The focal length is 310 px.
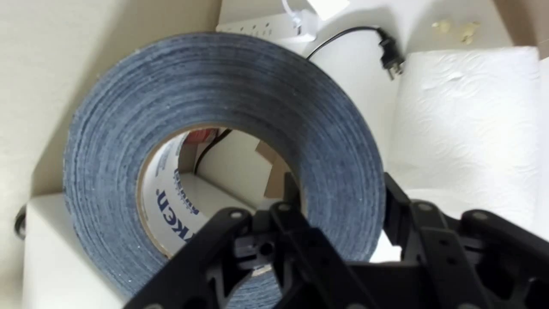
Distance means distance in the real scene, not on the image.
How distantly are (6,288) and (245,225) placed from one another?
682 millimetres

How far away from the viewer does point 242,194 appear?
0.611m

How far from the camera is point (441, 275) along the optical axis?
80 mm

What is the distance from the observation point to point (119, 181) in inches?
5.98

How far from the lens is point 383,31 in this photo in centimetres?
44.1

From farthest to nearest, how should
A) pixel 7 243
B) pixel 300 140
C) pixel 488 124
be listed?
pixel 7 243
pixel 488 124
pixel 300 140

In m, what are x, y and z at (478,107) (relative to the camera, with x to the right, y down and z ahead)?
(0.233, -0.056, 0.366)

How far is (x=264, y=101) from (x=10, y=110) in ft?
1.586

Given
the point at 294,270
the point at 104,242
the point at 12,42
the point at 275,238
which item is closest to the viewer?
the point at 294,270

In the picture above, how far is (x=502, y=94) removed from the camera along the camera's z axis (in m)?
0.352

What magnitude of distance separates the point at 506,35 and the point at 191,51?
1.294 feet

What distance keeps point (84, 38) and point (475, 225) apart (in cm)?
54.9

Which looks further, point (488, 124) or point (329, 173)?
point (488, 124)

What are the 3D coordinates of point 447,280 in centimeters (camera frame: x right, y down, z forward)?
(4.2, 3.1, 7.8)

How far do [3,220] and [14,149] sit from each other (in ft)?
0.418

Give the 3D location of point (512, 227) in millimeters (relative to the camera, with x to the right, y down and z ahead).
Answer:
(83, 25, 111)

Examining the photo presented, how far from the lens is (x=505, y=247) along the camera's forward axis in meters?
0.104

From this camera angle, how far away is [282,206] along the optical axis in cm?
12.5

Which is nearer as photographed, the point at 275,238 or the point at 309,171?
the point at 275,238

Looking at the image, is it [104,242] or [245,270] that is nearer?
[245,270]

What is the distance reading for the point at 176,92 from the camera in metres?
0.137

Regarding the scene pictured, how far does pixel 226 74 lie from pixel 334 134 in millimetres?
53

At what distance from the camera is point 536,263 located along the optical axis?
0.095 meters
